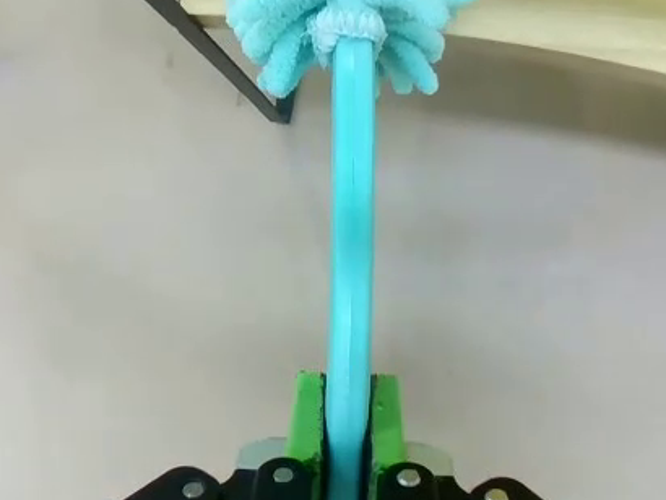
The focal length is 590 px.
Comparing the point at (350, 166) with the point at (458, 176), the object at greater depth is the point at (458, 176).
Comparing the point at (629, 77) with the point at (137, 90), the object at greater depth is the point at (137, 90).
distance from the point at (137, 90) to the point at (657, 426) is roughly 16.5 in
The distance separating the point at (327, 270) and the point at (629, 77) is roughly 8.6 in.
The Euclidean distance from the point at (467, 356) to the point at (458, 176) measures 4.3 in.
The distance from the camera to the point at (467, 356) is 13.7 in.
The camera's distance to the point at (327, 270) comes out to 14.3 in.
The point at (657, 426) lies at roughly 12.9 in from the camera.
